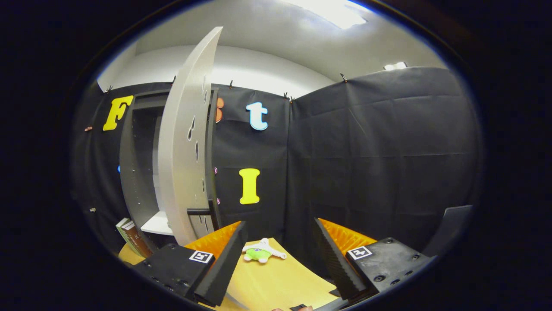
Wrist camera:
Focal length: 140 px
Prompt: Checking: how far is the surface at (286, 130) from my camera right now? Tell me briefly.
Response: I'd estimate 144.9 cm.

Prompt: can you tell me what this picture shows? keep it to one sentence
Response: a fisheye view past two orange-and-black gripper fingers, showing a wooden surface with a green and white object on it, an open cabinet door, and black cloth walls decorated with colorful letters.

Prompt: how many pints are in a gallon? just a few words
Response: eight pints

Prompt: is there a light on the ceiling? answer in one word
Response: yes

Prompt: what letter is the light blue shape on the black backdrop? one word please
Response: t

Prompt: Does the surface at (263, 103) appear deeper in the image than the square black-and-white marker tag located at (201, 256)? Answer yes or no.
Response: yes

